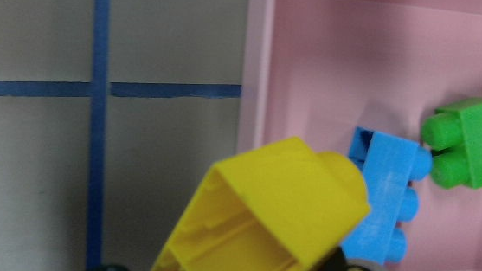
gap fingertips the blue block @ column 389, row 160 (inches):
5
